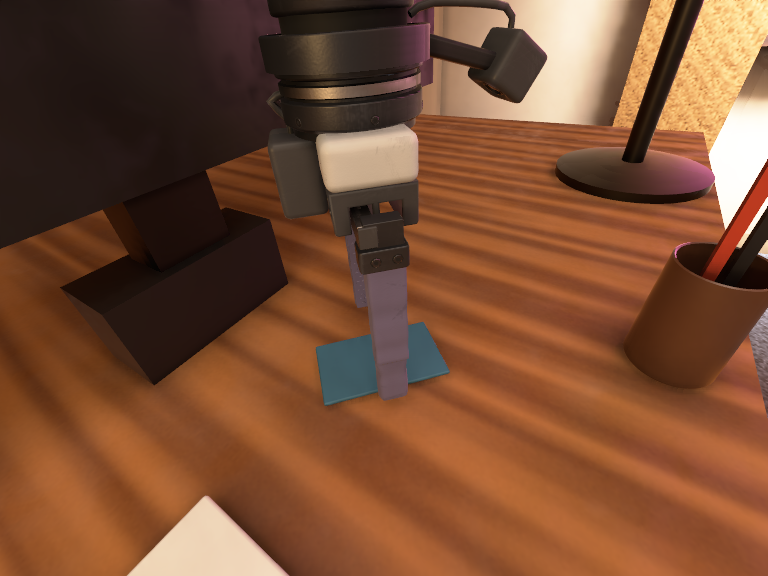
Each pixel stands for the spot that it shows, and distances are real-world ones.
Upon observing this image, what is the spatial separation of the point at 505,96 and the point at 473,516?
21.4cm

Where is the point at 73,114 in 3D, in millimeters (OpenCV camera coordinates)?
(-152, -85, 173)

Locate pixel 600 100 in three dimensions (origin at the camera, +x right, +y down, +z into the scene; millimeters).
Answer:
(989, -857, 1615)

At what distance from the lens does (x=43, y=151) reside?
0.549 feet

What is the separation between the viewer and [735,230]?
183 millimetres

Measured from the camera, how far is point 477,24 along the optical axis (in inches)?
67.13

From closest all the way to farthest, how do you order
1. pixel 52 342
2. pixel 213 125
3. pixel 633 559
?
pixel 633 559
pixel 213 125
pixel 52 342

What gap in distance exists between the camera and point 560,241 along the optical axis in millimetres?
379

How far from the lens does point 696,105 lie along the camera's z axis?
4.173ft

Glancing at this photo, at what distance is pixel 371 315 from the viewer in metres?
0.170

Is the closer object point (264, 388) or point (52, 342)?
point (264, 388)

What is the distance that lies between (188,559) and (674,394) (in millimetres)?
288

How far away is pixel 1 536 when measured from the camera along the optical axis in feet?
0.612

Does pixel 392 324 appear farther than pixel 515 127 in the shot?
No

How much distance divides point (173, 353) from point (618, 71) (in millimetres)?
1985

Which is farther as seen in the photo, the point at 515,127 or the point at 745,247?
the point at 515,127

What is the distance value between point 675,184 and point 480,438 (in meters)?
0.434

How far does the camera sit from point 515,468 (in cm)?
19.7

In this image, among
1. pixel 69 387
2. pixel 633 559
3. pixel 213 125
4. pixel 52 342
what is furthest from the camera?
pixel 52 342

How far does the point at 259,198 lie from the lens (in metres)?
0.528

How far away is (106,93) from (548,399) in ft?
1.007

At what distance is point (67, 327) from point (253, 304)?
0.169 m

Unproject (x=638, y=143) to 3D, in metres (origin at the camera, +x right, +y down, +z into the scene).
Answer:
(0.337, -0.191, 0.468)
